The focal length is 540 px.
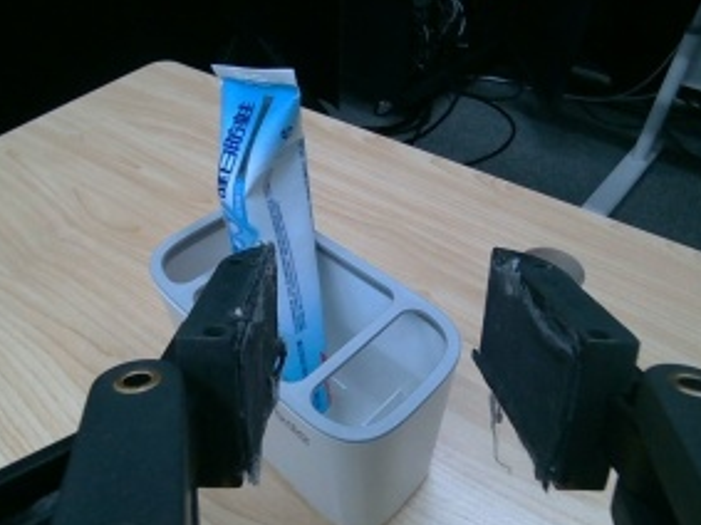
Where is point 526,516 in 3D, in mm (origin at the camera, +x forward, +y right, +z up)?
(280, 92, -133)

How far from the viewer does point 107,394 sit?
0.212ft

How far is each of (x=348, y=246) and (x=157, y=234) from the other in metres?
0.161

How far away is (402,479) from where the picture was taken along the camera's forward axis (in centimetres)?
25.1

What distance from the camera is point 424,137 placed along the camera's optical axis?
5.671 feet

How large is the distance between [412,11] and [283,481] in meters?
1.543

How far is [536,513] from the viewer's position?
0.281m

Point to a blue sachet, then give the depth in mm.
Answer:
(266, 209), 230 mm

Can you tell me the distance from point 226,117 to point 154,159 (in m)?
0.323

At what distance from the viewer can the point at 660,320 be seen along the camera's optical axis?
37.2cm

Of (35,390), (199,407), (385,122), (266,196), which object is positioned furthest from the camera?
(385,122)

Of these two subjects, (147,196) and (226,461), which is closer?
(226,461)

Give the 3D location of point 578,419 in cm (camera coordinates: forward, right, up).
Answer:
(7.6, 3.2, -2.2)

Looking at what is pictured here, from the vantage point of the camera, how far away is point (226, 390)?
7.4 cm

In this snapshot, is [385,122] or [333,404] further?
[385,122]

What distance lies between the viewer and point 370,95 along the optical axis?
177.0 cm

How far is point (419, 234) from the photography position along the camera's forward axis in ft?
1.443

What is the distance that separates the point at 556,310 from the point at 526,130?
5.898 ft
